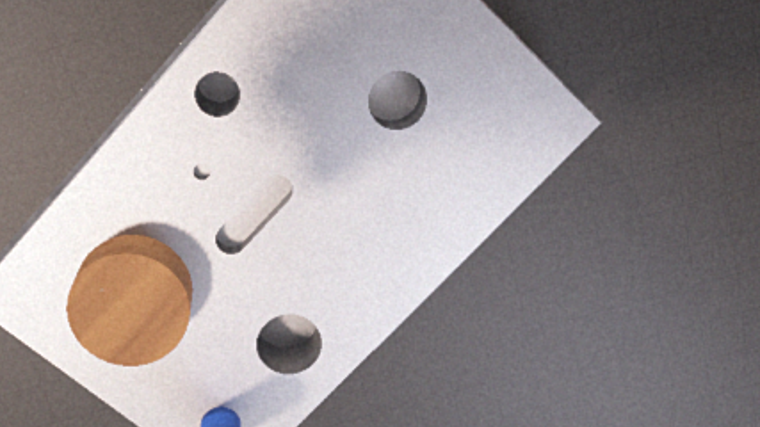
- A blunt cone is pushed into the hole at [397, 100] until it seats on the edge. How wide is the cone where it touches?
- about 0.015 metres
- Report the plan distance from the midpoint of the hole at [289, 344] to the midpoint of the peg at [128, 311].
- about 0.044 metres
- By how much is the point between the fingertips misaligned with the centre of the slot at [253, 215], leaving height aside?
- about 0.018 metres
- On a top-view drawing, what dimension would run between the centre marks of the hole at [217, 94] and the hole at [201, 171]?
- about 0.020 metres
